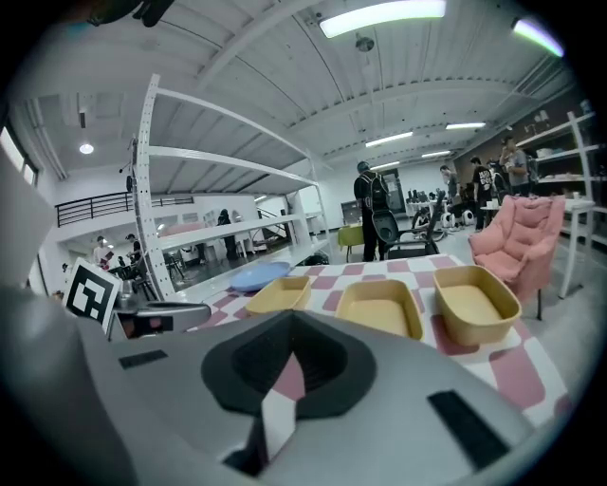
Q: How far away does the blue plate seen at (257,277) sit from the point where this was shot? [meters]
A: 0.58 m
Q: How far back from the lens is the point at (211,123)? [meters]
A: 0.81 m
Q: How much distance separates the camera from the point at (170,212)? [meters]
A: 4.56 m
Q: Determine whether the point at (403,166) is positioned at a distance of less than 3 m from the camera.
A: no
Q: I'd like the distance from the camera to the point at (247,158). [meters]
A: 1.55 m
